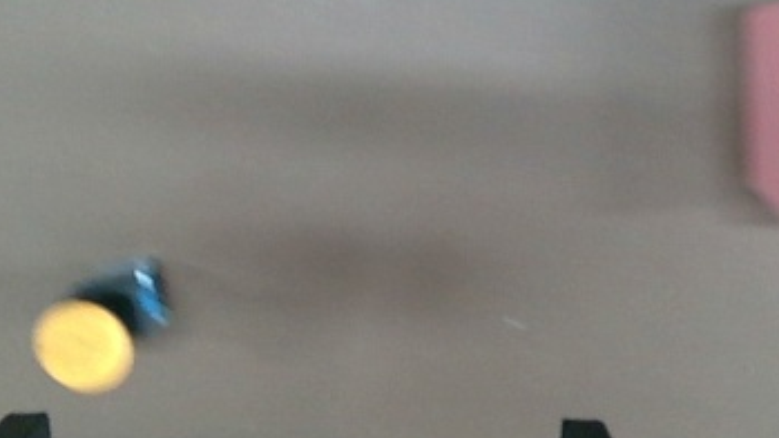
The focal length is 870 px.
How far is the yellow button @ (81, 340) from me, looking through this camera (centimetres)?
Roughly 37.1 cm
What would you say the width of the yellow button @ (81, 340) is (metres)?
Roughly 0.044 m
